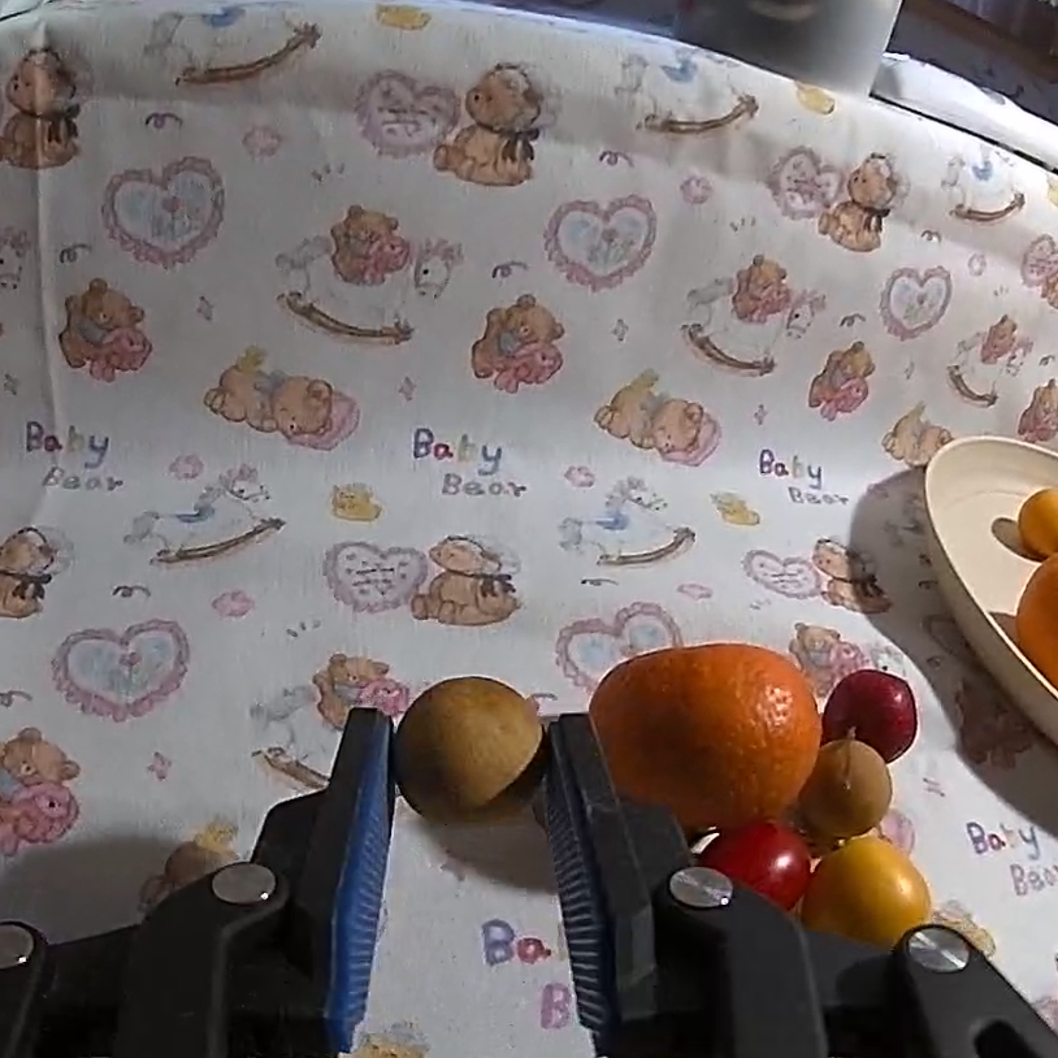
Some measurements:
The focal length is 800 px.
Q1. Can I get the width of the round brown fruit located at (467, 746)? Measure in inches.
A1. I'd put it at 0.9 in.

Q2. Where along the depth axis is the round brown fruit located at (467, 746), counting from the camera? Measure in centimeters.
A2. Around 11.0 cm.

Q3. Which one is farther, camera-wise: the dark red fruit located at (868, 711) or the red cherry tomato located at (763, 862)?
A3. The dark red fruit is more distant.

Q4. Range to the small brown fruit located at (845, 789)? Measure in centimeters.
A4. It's roughly 16.4 cm from the lens.

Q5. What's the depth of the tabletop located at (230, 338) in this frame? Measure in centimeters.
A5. It's 23.5 cm away.

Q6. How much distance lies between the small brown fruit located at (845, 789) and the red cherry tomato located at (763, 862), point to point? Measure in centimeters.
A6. Roughly 3.5 cm.

